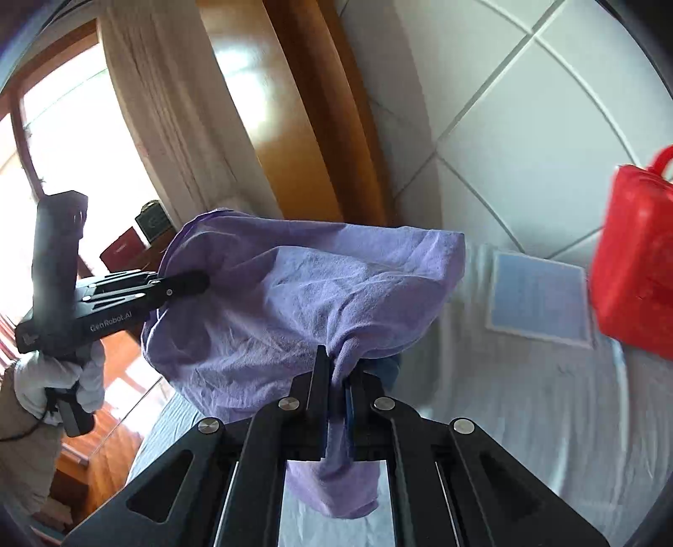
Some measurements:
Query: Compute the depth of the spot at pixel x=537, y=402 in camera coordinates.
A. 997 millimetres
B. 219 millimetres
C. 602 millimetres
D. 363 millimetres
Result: B
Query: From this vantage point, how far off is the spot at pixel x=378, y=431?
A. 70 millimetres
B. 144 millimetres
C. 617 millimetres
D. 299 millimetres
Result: A
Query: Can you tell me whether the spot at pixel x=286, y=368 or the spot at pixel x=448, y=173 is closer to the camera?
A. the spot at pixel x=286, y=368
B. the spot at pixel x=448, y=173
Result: A
